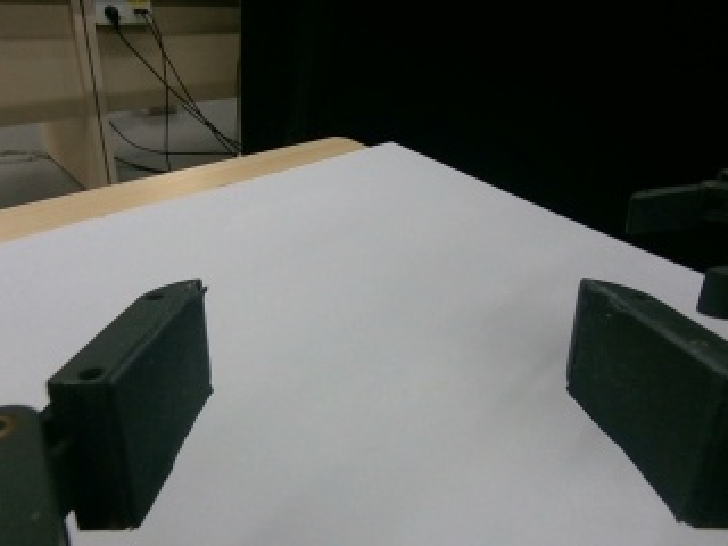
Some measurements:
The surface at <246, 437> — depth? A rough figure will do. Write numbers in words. twenty-six centimetres
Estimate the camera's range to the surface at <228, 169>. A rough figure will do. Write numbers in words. sixty centimetres
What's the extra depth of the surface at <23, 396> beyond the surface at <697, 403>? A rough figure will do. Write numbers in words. nineteen centimetres
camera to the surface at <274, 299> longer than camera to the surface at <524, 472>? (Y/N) Y
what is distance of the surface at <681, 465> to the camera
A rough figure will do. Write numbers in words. seven centimetres
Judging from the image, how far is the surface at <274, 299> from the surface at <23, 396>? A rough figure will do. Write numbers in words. seventeen centimetres
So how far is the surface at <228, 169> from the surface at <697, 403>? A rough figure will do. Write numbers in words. fifty-eight centimetres
